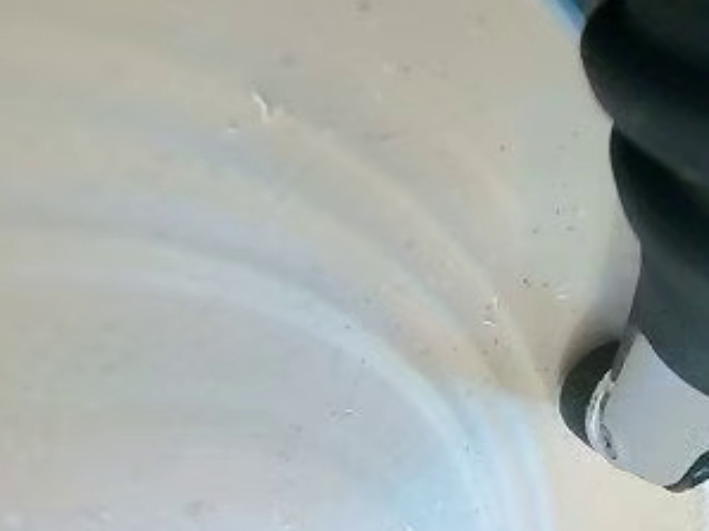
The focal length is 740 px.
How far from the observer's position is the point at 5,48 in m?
0.092

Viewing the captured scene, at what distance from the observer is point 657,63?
6.7 centimetres

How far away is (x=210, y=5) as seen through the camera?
100mm

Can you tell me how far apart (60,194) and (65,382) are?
0.023 meters

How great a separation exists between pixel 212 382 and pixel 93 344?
16mm

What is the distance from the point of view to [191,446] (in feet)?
0.346

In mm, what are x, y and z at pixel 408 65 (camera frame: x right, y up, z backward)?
(8, 27, -108)

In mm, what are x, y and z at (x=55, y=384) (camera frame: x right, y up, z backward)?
(-36, -15, -97)

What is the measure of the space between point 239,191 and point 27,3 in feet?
0.095

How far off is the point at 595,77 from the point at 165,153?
53mm

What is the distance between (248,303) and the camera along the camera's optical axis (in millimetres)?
106

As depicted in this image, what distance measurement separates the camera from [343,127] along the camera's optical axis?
107 mm

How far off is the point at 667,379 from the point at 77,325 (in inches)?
3.04

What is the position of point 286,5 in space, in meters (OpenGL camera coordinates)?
(-0.008, 0.032, -0.103)

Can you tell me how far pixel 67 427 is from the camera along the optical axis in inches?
3.87

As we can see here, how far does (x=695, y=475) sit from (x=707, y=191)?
0.198 ft

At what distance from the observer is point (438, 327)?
11.7cm

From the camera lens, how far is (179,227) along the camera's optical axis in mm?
101
